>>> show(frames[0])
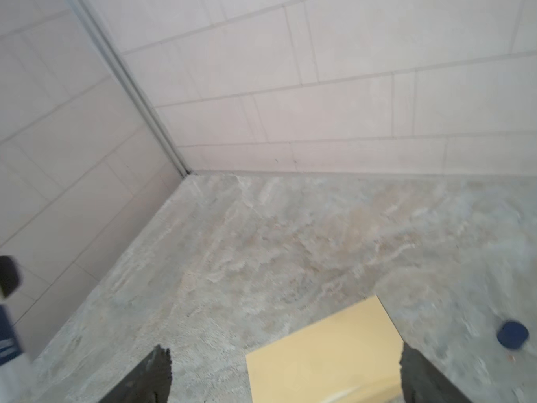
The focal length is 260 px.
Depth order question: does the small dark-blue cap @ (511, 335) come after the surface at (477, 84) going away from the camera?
No
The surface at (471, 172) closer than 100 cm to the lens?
Yes
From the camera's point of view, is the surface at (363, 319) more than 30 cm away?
Yes
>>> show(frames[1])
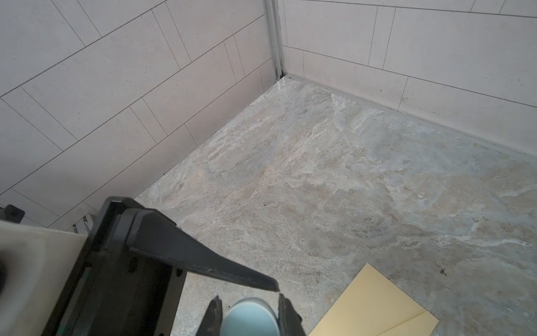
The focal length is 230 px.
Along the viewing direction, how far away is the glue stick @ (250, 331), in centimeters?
7.6 cm
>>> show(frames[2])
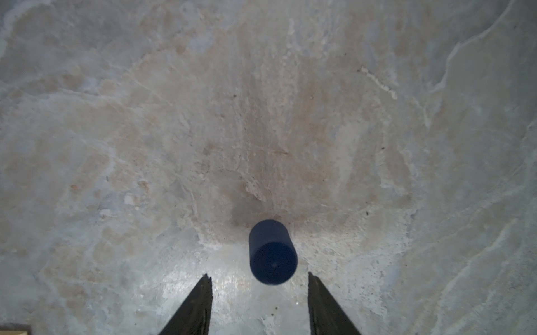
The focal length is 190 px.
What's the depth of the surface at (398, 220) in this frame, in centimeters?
12.3 cm
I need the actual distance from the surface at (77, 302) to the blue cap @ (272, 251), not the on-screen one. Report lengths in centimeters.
13.1 cm
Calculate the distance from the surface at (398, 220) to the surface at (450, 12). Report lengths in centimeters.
11.4 cm
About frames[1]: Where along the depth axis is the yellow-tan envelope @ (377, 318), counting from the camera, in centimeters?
33.7 cm
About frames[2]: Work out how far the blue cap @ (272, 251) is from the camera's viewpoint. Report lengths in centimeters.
9.4 cm
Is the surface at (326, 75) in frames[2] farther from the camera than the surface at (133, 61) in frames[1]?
No
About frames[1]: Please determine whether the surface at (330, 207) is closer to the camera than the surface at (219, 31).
Yes
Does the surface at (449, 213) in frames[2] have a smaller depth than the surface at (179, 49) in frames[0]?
Yes
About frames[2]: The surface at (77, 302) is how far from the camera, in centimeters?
12.0 cm
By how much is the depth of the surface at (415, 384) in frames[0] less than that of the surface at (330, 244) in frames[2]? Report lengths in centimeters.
4.8 cm
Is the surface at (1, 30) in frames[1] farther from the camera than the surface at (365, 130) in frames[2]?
Yes
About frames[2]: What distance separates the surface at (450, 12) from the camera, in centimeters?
10.4 cm
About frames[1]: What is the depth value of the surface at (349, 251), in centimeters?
40.4 cm
